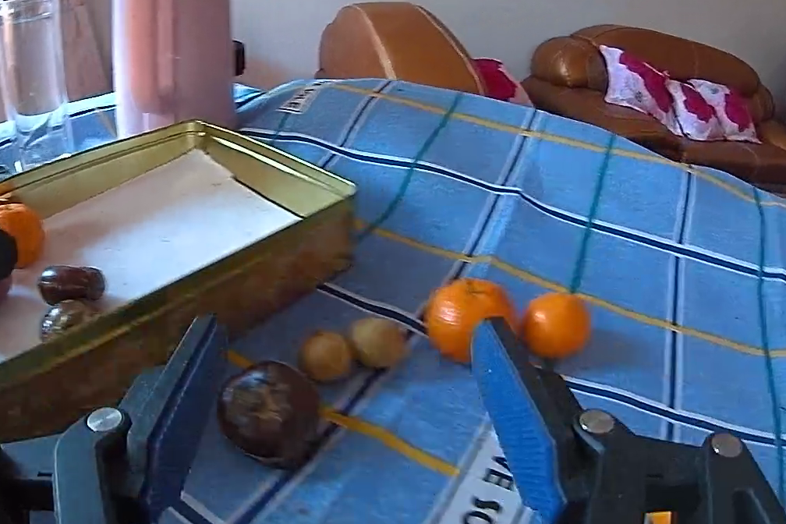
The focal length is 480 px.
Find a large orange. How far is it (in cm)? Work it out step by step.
Pixel: (460, 305)
Edges: (431, 341), (504, 291)
Apparent span = sqrt((504 - 431)^2 + (341 - 291)^2) = 88 px
Physical span ≈ 4.5 cm
Depth = focal length * physical span / apparent span = 480 * 4.5 / 88 = 24.5 cm
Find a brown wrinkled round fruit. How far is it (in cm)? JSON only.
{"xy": [265, 407], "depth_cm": 17.6}
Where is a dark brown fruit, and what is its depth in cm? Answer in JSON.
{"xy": [61, 281], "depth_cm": 22.5}
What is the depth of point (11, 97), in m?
0.351
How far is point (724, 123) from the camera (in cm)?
204.7
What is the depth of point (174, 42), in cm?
41.1
